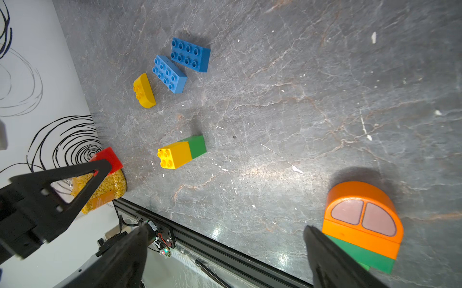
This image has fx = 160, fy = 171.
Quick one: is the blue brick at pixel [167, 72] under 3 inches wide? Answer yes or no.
Yes.

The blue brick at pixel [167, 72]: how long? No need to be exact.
It comes to about 3 inches.

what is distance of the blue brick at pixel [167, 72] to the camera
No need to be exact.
Its depth is about 11 inches.

